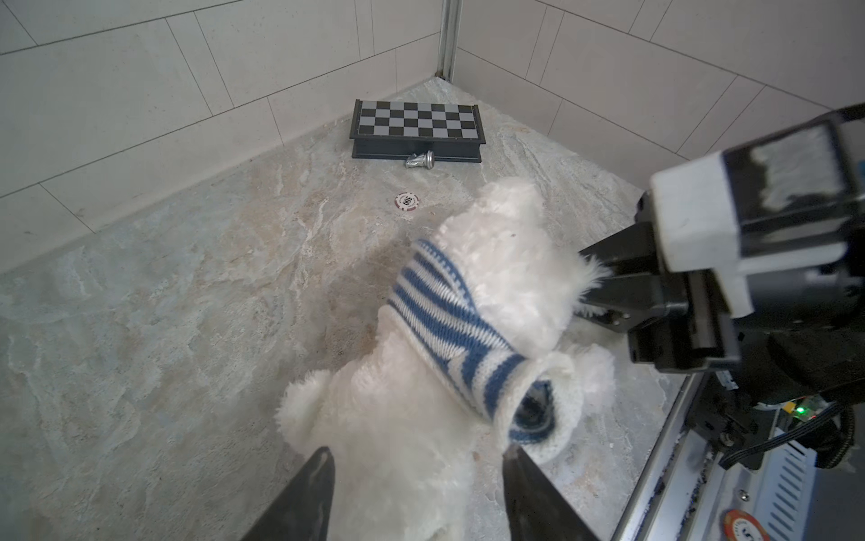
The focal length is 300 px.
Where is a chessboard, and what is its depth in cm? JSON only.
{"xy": [398, 130], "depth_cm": 56.2}
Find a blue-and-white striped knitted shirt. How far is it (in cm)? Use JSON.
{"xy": [475, 359], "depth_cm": 15.0}
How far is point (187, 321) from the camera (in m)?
0.387
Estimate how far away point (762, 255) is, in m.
0.102
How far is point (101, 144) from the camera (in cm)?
42.4
